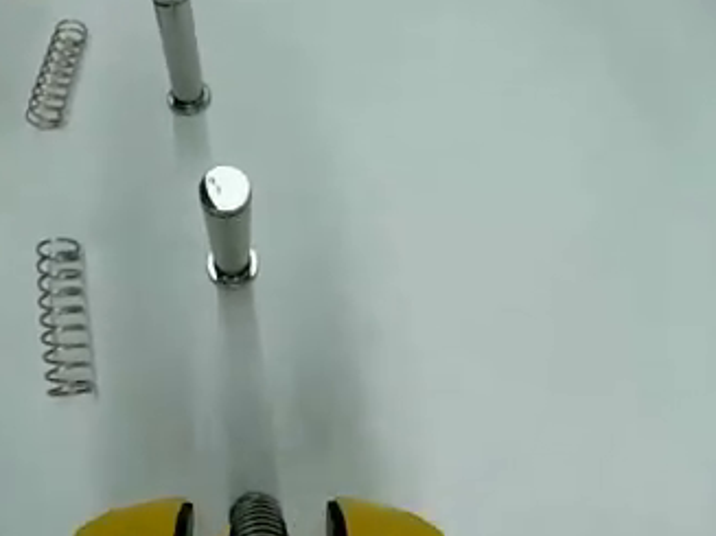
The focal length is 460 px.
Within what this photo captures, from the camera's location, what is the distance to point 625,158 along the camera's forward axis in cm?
21.8

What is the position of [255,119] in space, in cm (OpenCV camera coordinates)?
(-3.8, -5.8, 17.2)

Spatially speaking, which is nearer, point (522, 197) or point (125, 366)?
point (125, 366)

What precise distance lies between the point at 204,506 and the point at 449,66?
0.683ft

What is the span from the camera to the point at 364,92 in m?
0.187

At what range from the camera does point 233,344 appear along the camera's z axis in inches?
5.66

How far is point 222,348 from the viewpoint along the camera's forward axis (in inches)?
5.61

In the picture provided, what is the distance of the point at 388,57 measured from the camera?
0.197 meters

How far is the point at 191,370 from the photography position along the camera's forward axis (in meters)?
0.138

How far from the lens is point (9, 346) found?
0.408ft

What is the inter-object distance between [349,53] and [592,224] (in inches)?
5.20

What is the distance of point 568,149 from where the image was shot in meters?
0.206

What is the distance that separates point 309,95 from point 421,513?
162mm

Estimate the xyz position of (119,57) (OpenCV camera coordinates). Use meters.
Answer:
(-0.098, -0.095, 0.169)

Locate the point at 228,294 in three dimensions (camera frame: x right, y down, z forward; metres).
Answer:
(-0.042, 0.008, 0.148)

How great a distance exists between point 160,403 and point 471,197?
13.8cm

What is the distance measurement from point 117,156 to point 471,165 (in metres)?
0.141

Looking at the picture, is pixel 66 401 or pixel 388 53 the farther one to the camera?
pixel 388 53

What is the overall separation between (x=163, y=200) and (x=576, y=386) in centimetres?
17.4

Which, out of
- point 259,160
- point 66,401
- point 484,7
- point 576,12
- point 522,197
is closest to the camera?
point 66,401

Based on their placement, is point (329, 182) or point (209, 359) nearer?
point (209, 359)

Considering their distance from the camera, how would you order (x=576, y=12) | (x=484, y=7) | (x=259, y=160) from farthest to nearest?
(x=576, y=12)
(x=484, y=7)
(x=259, y=160)

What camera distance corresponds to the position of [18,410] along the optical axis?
0.390ft
